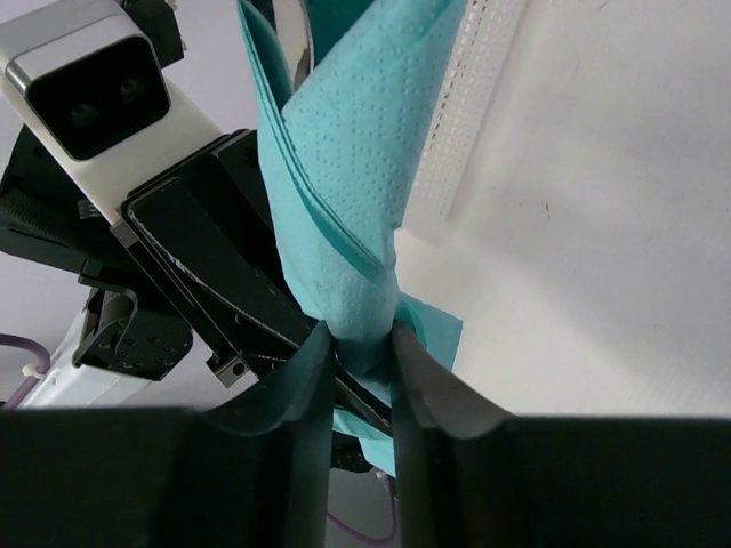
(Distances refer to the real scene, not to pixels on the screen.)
The direct distance between the spot at (x=503, y=290) and the spot at (x=358, y=212) works out to 38.5 cm.
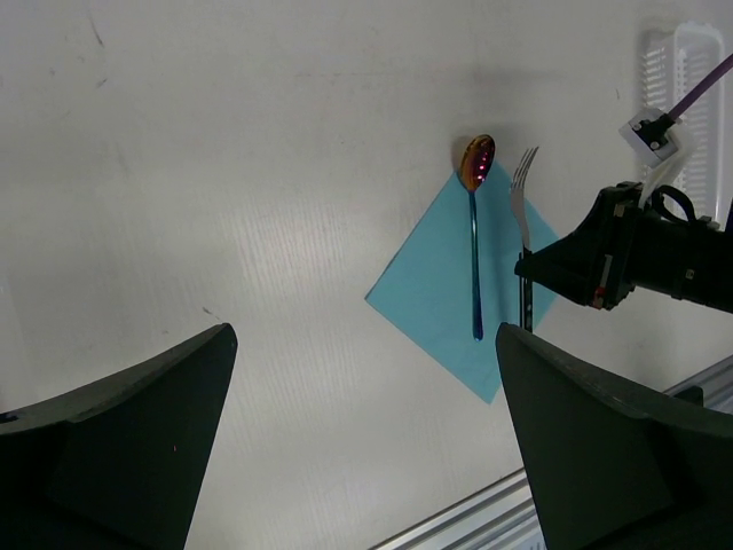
The direct distance between the spot at (x=475, y=91) and the spot at (x=100, y=312) works out to 38.5 cm.
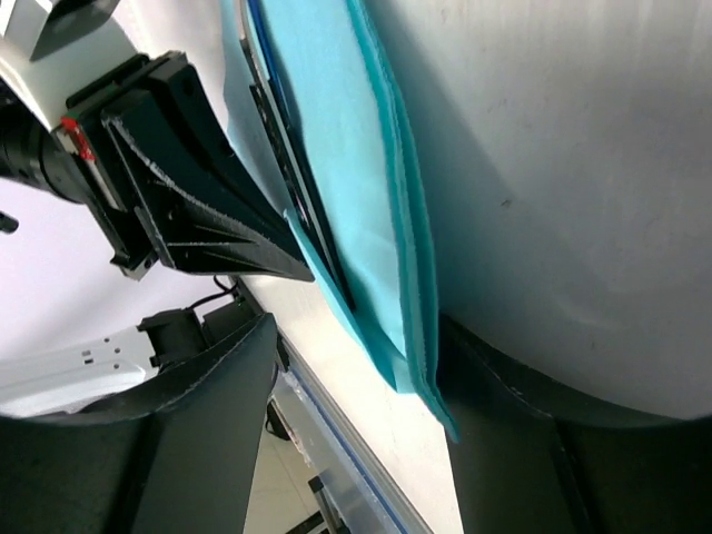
The direct distance between the spot at (x=604, y=139) and the spot at (x=102, y=88) works out to 20.2 cm.
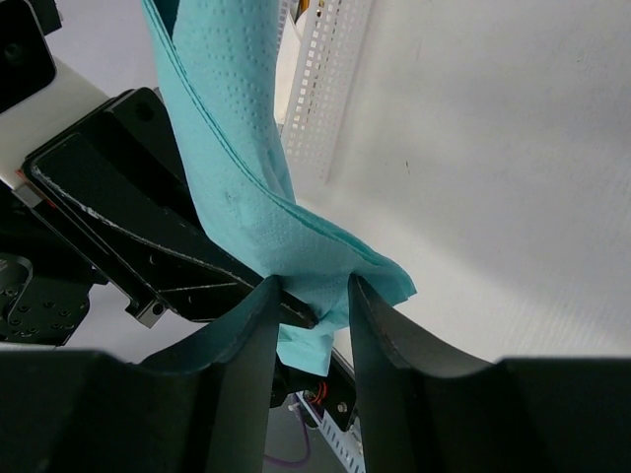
The direct distance between the spot at (x=595, y=395) and the spot at (x=48, y=145) works out to 18.3 cm.
